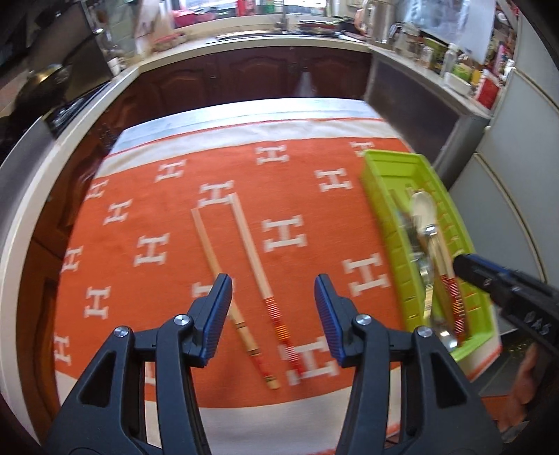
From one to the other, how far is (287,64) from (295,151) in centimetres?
75.2

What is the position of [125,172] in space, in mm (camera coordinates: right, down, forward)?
(-284, -93, 336)

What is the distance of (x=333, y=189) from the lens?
0.300 m

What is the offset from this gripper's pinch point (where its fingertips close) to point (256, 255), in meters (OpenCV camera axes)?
(-0.019, 0.004, 0.113)

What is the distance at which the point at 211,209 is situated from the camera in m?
0.282

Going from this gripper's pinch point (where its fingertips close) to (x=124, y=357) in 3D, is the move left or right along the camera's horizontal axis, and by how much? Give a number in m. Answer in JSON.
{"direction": "left", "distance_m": 0.053}

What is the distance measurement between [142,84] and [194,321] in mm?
1049

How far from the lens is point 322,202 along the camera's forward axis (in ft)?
0.940

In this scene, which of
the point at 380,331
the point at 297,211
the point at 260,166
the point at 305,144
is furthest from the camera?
the point at 305,144

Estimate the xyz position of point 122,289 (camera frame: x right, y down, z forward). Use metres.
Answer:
(-0.193, 0.086, 0.214)

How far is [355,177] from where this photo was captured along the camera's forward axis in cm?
31.5

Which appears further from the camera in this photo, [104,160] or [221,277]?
[104,160]

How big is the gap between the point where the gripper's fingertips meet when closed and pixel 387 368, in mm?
89

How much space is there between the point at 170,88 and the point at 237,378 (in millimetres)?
1046

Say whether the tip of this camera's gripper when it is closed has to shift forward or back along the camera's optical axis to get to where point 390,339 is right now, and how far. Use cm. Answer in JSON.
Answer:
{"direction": "back", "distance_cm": 6.3}

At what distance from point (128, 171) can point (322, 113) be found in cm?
42.7

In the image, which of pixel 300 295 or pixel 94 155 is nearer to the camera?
pixel 300 295

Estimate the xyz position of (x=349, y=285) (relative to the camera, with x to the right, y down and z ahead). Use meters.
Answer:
(0.085, 0.071, 0.221)

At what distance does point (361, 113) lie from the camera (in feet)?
1.476

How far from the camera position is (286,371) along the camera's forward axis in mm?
172

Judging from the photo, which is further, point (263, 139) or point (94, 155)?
point (94, 155)

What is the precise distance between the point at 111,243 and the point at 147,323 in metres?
0.138

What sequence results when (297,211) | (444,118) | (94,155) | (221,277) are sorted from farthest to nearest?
(444,118) > (94,155) > (297,211) > (221,277)

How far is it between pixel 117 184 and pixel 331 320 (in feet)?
1.336

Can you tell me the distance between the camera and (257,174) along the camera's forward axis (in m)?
0.318

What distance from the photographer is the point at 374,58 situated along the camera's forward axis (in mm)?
756

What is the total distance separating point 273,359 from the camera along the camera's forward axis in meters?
0.179
